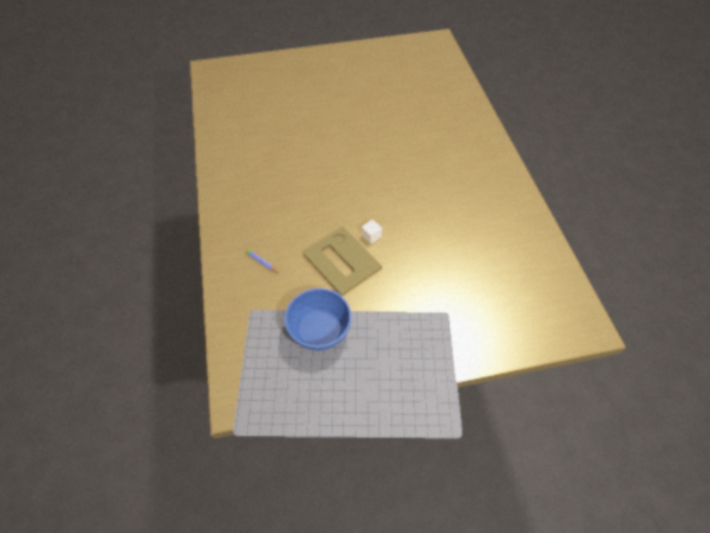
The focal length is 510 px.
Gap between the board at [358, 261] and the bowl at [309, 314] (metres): 0.034
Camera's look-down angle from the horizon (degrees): 56
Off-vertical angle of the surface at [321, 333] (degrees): 90
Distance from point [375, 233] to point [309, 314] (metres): 0.219
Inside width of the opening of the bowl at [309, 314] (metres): 0.112
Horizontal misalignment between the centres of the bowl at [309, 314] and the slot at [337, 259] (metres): 0.157
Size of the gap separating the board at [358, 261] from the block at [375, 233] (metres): 0.020
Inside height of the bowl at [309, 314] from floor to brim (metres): 0.044
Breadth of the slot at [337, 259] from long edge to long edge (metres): 0.024
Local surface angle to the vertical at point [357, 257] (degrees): 89
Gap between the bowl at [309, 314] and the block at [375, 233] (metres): 0.165
